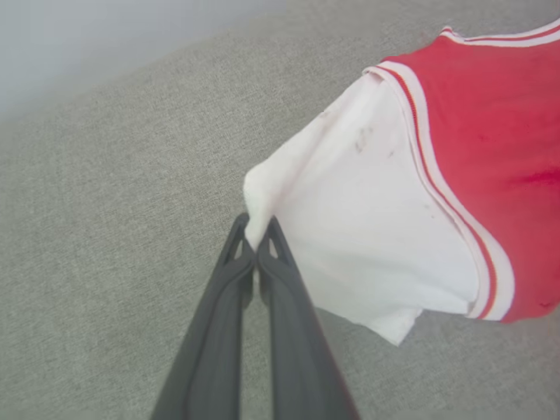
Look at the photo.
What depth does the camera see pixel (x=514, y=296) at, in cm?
15.1 centimeters

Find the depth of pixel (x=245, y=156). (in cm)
19.6 centimeters

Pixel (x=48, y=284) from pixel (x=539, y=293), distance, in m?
0.291 meters

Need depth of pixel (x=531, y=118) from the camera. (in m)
0.183 meters

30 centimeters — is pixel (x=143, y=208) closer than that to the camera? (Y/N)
Y

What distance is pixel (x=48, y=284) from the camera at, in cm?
17.8 centimeters

